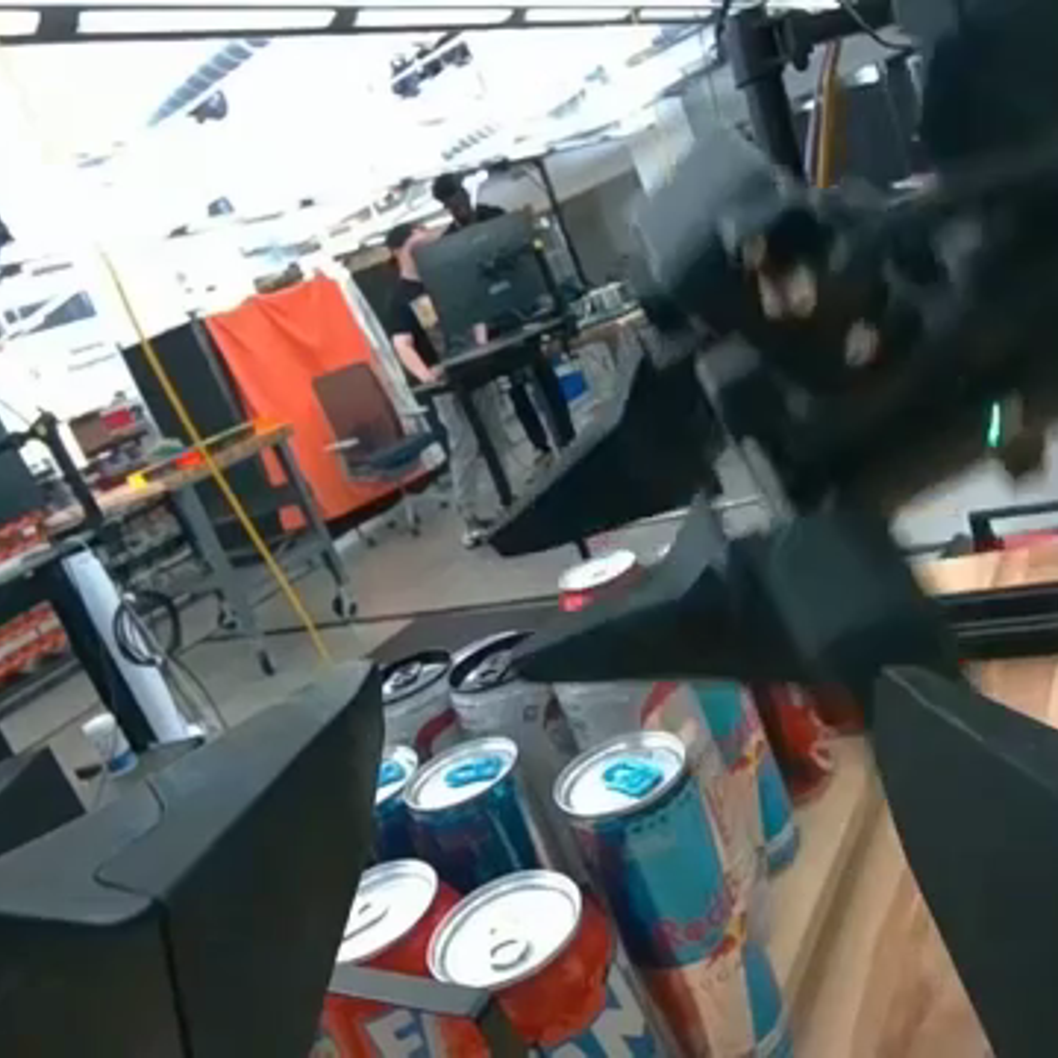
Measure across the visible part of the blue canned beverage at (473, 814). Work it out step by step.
Actual size ≈ 4.9 cm
Edge pixels: (412, 831), (528, 800)
Size in pixels = √((528 - 412)² + (831 - 800)²) = 120 px
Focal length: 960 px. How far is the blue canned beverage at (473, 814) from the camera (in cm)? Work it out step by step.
Distance = focal length × actual size / size in pixels = 960 × 4.9 / 120 = 39.2 cm
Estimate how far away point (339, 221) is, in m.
5.327
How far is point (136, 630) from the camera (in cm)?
343.1
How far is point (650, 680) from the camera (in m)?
0.251
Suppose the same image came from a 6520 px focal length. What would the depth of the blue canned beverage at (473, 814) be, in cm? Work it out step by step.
Distance = focal length × actual size / size in pixels = 6520 × 4.9 / 120 = 266.2 cm
